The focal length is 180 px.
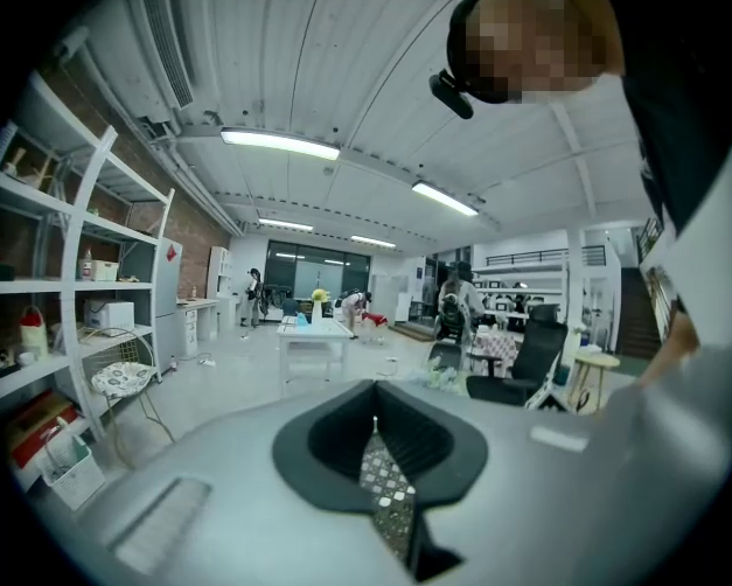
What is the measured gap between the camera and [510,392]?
0.95 metres

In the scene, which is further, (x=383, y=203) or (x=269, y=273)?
(x=269, y=273)

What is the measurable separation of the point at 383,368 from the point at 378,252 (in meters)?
3.36

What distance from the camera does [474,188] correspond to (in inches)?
86.57

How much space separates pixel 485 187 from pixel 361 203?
2.20 metres

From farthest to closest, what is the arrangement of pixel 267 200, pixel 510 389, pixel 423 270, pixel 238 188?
pixel 423 270 → pixel 267 200 → pixel 238 188 → pixel 510 389

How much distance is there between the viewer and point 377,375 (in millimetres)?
2351

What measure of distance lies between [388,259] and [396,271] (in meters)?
0.42

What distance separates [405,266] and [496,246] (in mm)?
4480

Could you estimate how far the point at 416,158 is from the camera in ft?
6.07

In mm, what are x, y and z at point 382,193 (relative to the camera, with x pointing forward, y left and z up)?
(2779, -275, 1722)

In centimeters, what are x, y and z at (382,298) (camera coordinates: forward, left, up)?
(541.6, -50.8, -16.4)

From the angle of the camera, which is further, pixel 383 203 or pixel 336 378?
pixel 383 203

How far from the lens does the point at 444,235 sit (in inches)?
166.53

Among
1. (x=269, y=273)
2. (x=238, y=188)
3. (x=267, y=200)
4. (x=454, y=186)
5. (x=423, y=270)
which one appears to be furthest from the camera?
(x=423, y=270)

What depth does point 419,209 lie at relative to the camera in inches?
124.91

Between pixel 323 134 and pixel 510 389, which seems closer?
pixel 510 389

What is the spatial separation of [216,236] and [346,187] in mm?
3330

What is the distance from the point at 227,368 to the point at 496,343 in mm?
3364

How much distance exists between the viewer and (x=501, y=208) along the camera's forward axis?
2517 mm

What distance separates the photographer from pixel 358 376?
7.491 feet

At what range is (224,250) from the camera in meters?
3.48

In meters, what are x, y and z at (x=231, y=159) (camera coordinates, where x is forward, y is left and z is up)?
(1.807, 1.941, 1.924)
